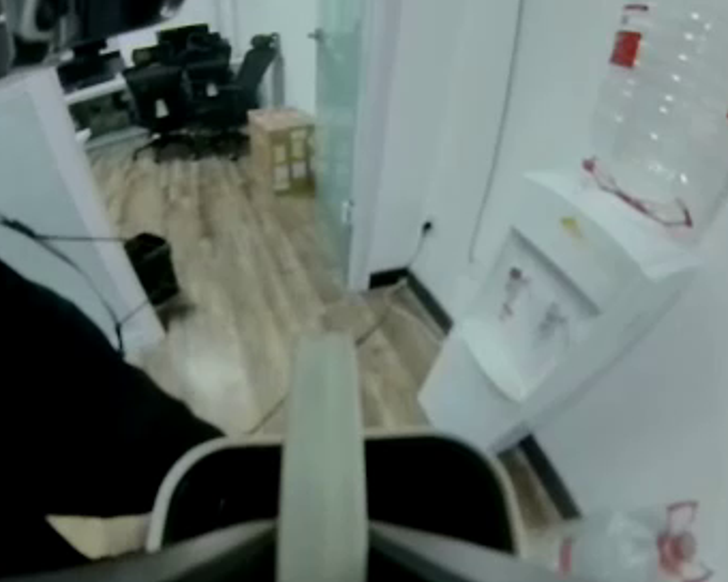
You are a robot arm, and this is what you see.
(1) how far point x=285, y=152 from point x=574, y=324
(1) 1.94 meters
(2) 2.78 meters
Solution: 1
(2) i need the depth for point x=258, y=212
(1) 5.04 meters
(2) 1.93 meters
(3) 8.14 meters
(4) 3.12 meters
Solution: 2
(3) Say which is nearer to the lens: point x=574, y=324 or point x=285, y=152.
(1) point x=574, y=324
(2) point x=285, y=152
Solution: 1
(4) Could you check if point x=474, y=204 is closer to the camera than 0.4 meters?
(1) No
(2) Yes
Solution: 1
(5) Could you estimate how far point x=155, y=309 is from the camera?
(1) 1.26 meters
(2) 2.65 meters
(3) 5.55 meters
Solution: 1
